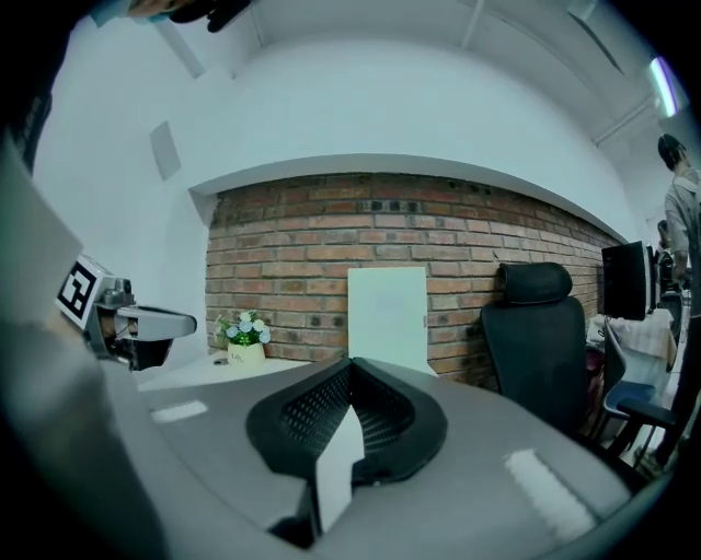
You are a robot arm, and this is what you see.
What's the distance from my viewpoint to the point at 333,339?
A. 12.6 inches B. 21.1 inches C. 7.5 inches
B.
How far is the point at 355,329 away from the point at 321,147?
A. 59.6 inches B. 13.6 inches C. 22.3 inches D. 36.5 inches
C.
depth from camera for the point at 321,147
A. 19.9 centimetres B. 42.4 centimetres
B.
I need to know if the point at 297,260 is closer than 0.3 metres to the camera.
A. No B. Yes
A.
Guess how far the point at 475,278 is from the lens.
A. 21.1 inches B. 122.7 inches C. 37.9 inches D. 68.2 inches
A.
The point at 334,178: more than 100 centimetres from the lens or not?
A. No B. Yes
A.
